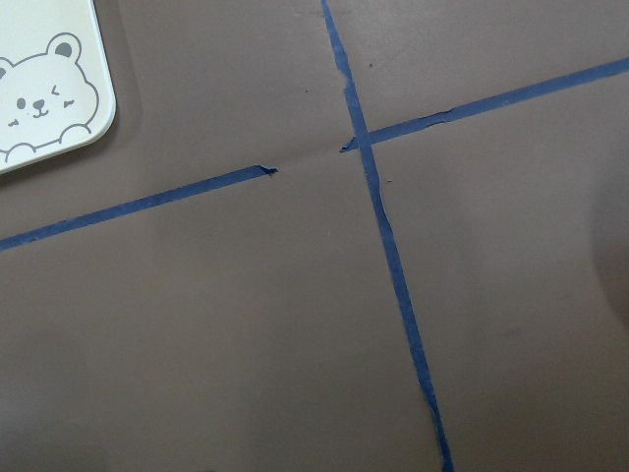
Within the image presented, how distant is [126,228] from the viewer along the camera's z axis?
385 mm

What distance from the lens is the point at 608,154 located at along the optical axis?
0.334 meters

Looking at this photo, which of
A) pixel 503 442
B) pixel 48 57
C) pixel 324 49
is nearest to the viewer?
pixel 503 442

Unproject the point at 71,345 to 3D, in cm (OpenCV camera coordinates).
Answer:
(-20.7, 9.4, 38.5)

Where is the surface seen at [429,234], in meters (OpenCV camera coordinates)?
(0.088, 0.000, 0.349)

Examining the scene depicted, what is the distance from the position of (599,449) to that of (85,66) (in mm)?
510

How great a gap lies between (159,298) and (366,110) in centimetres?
22.8

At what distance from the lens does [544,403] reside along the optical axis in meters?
0.329

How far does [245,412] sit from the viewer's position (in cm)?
36.1

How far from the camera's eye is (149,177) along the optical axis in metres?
0.385

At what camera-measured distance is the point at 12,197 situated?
1.320ft

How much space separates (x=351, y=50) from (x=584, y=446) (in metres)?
0.345

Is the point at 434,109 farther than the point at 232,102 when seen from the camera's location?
No

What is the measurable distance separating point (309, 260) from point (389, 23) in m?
0.201

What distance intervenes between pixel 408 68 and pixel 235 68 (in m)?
0.143

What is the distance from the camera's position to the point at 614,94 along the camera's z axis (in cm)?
33.6

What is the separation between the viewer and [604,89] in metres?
0.337

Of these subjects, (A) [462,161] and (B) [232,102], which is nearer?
(A) [462,161]

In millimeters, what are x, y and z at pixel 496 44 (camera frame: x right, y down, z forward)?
(140, -147, 351)

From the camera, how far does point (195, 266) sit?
0.375 m

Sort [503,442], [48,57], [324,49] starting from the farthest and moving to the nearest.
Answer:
[48,57] > [324,49] > [503,442]

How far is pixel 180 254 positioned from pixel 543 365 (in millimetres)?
293

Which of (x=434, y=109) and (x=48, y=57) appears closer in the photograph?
(x=434, y=109)
